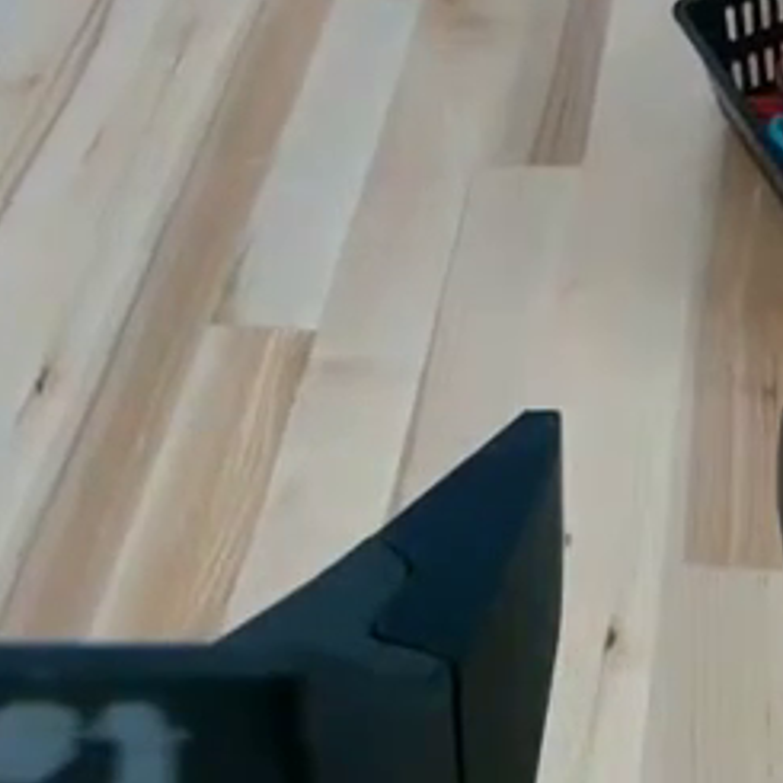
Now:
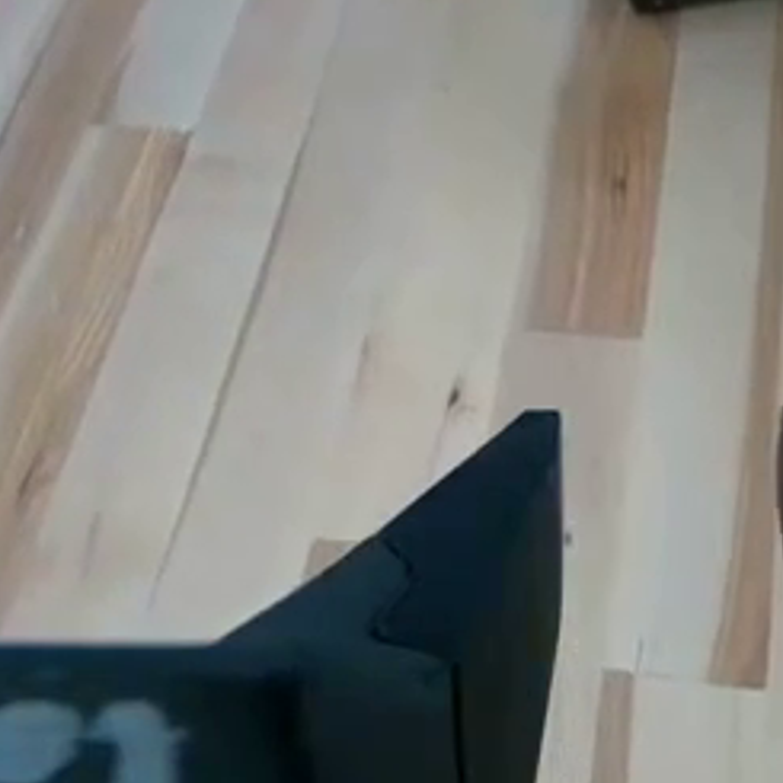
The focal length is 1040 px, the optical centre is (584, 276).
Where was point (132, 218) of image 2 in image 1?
[258, 429]
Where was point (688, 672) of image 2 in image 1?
out of view
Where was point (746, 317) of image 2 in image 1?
out of view
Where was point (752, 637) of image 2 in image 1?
out of view
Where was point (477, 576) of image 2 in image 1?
on the gripper
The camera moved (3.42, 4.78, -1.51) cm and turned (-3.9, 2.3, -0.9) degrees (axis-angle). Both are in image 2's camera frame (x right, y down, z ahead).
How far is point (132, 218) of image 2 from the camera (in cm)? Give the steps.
Same point in image 1: (258, 429)
Lens distortion: small
Without the rotation = (258, 429) rotated by (3.9, -2.3, 0.9) degrees = (212, 353)
Shift in y = 353 - 218 = 135 px
Pixels from centre = 353 - 276 = 77 px
Depth = (focal length · move down - pixels from centre · move ahead) / shift = (1040 · 4.78 - 77 · (-1.51)) / 135 = (4971.2 - (-116.27)) / 135 = 5087.47 / 135 = 37.7 cm
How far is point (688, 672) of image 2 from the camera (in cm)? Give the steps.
Same point in image 1: out of view, so can't triangulate
Depth ≈ 27.9 cm
